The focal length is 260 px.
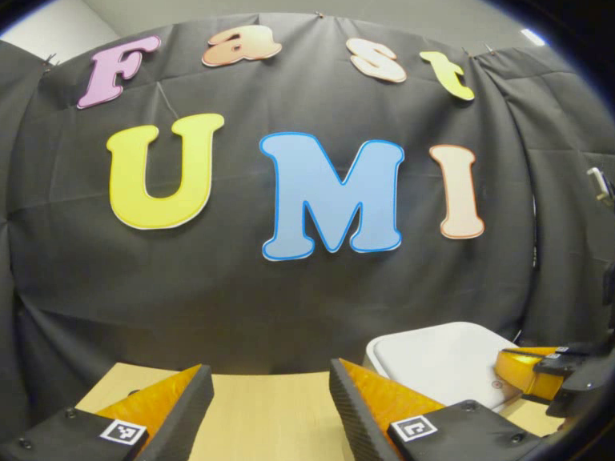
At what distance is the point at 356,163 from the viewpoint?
0.547 meters

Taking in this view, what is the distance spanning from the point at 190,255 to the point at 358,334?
436 mm

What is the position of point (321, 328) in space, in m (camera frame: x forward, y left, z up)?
(0.542, -0.037, -0.250)

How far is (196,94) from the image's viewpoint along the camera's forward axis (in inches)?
19.57

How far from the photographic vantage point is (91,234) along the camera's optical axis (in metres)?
0.460

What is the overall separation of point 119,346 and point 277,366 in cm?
42.9

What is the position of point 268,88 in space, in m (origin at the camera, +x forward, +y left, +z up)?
(0.520, 0.077, 0.387)

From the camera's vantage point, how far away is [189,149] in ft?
1.630

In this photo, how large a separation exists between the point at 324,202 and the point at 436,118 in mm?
436

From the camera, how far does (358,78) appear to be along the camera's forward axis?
55.5 centimetres

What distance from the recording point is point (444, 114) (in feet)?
1.902

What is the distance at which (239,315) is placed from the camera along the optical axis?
20.34 inches

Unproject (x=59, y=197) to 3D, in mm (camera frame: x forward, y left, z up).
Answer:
(441, 653, 123)

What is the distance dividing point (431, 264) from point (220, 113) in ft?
2.105

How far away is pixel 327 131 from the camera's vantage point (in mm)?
539

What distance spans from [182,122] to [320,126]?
0.316 meters

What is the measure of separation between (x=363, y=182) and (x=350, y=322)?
35.6 cm

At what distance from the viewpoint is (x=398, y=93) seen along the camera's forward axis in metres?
0.565
